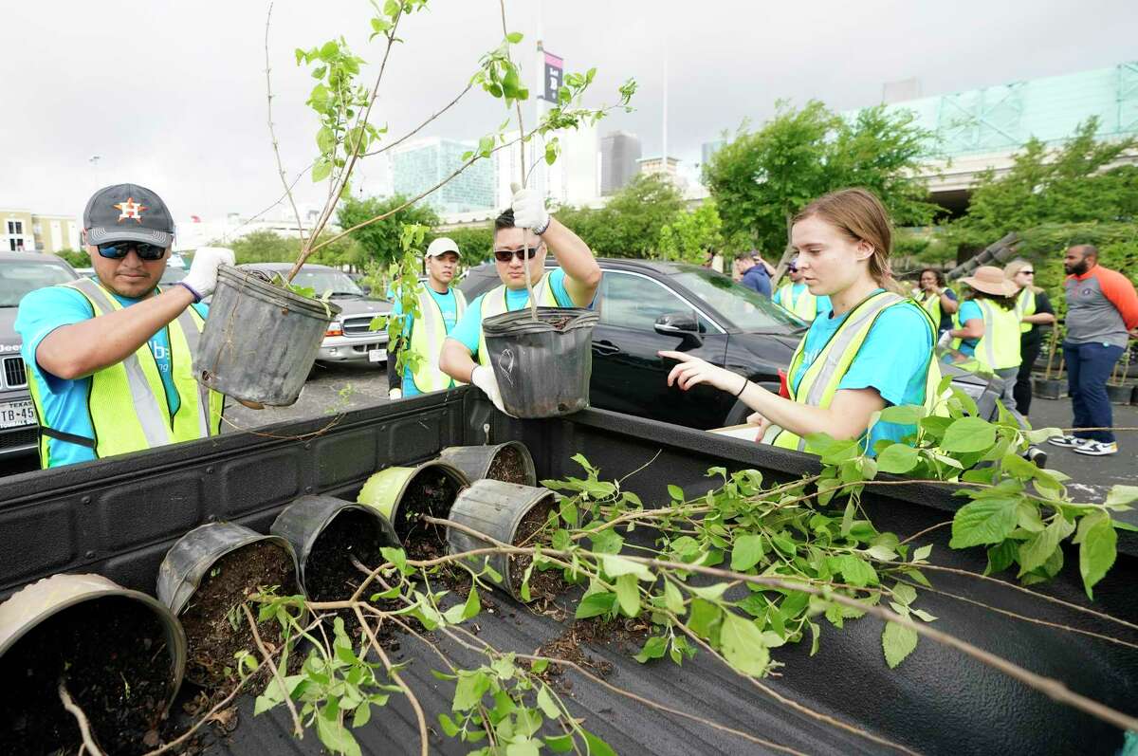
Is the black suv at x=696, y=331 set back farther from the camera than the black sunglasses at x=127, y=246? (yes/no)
Yes.
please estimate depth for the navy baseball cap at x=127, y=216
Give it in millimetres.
1708 mm.
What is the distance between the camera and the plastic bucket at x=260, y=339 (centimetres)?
151.4 cm.
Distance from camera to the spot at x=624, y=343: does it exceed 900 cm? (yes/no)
No.
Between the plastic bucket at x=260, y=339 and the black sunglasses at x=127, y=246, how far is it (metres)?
0.533 m.
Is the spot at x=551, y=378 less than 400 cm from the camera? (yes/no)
Yes.
